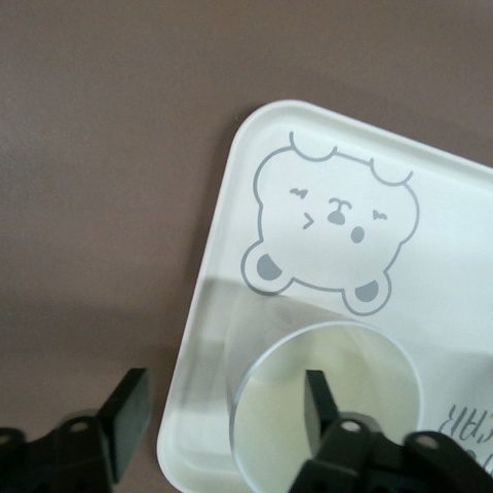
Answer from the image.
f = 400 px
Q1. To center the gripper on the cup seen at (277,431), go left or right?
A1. right

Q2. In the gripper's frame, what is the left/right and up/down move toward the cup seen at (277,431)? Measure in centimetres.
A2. right by 2.5, down by 3.8

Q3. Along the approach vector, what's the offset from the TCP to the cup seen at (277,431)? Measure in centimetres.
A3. 4.4

